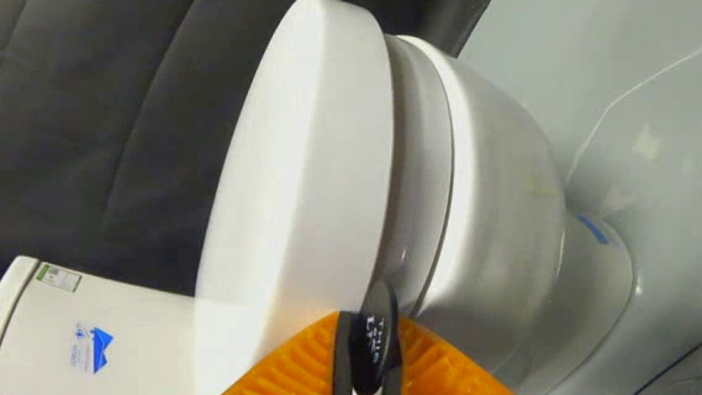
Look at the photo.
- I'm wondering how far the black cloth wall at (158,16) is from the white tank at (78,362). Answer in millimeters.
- 611 millimetres
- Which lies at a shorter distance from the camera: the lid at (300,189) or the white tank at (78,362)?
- the lid
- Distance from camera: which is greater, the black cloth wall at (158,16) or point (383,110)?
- the black cloth wall at (158,16)
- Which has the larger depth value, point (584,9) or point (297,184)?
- point (584,9)
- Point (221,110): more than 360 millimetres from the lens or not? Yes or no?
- yes
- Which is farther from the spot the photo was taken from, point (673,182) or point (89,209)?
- point (89,209)
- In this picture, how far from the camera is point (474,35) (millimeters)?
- 653 millimetres
